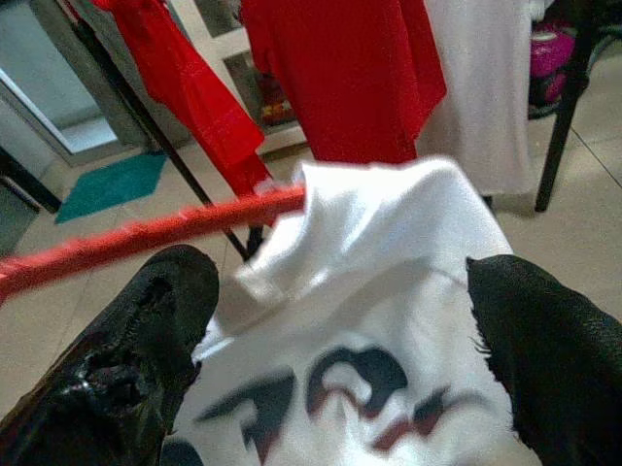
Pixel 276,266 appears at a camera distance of 13.0 centimeters.
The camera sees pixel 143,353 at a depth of 6.6 centimeters.
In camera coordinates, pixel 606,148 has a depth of 99.8 centimeters.
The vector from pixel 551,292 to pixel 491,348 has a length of 2.3 centimeters.
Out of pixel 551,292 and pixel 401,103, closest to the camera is pixel 551,292.
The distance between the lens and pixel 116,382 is 6.1 centimeters.
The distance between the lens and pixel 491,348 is 9.2 centimeters.
